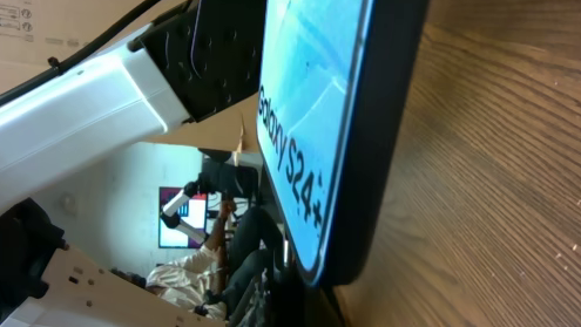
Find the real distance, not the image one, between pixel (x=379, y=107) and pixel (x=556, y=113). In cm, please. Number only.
20.3
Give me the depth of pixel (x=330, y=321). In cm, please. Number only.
6.8
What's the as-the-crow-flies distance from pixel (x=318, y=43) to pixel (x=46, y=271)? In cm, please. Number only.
33.0
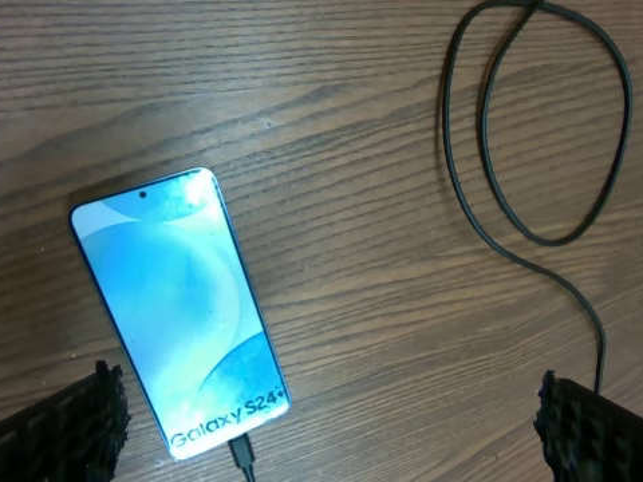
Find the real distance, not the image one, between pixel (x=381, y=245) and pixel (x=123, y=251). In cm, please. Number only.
15.3
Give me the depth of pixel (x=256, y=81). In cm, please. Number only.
24.4
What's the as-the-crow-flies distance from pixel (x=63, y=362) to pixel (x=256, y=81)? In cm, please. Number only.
18.4
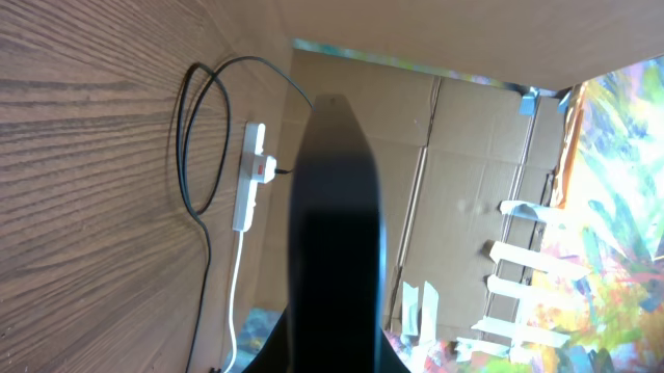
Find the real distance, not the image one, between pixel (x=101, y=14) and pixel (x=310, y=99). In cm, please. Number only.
81.0
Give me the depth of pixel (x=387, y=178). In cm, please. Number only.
104.1
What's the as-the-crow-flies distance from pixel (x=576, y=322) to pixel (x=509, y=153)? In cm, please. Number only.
62.0
